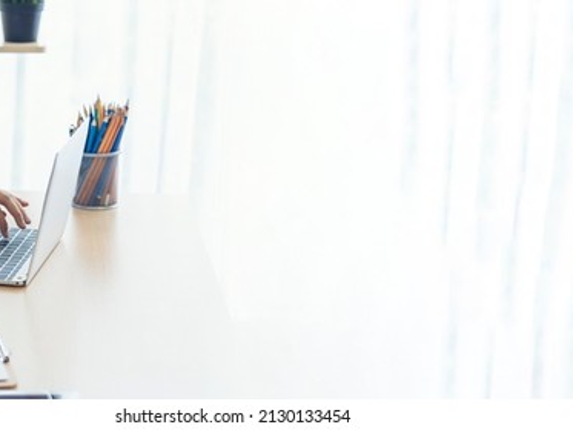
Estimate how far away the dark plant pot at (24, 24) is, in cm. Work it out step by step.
Opposite edges: (0, 7), (44, 7)
Real size ≈ 8.7 cm
Size in pixels = 44 - 0 = 44 px
Focal length ≈ 2390 px
Depth = focal length × real size / size in pixels = 2390 × 8.7 / 44 = 472.6 cm
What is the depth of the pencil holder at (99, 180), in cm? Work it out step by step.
Opposite edges: (96, 153), (96, 208)
Real size ≈ 9.1 cm
Size in pixels = 208 - 153 = 55 px
Depth = focal length × real size / size in pixels = 2390 × 9.1 / 55 = 395.4 cm
